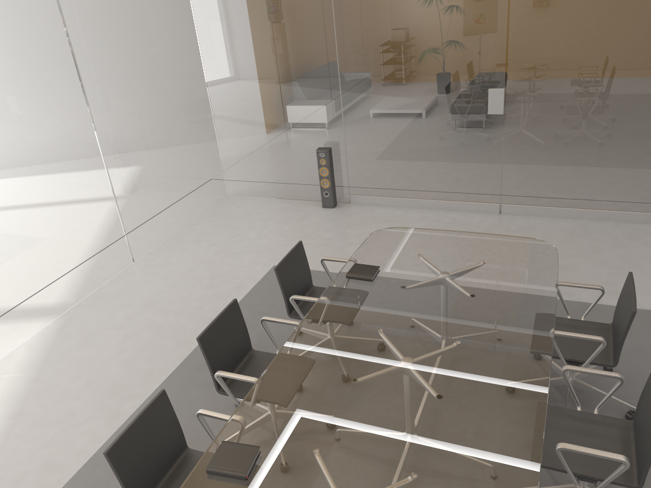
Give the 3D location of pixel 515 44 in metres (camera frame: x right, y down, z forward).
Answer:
(1.76, -1.85, 5.22)

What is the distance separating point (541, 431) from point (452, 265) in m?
1.48

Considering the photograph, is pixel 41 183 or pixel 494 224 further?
pixel 494 224

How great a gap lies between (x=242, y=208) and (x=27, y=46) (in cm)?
299

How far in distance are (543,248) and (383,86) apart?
281 cm

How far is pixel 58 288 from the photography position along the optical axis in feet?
16.4

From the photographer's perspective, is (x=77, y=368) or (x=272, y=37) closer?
(x=77, y=368)

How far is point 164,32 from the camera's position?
5968 mm

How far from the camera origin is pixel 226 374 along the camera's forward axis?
3061 millimetres

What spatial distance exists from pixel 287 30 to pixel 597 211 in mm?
3699

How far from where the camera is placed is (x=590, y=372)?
2795mm

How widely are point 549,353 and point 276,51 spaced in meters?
4.59

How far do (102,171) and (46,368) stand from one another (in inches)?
76.1

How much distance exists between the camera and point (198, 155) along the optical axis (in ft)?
22.0

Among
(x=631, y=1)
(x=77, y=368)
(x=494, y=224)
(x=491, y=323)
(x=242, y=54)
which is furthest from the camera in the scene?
(x=242, y=54)

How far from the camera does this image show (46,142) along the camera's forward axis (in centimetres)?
476

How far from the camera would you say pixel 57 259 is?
497cm

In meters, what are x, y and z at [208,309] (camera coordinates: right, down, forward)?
(-1.02, 0.57, 4.89)

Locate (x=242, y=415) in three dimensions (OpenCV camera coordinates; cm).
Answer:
(-39, 81, 266)

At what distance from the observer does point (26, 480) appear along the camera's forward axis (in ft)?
11.1

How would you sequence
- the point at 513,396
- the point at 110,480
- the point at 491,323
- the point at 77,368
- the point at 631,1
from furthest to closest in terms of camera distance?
1. the point at 631,1
2. the point at 77,368
3. the point at 110,480
4. the point at 491,323
5. the point at 513,396

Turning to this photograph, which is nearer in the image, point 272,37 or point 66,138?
point 66,138

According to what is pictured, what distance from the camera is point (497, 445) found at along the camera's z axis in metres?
2.35
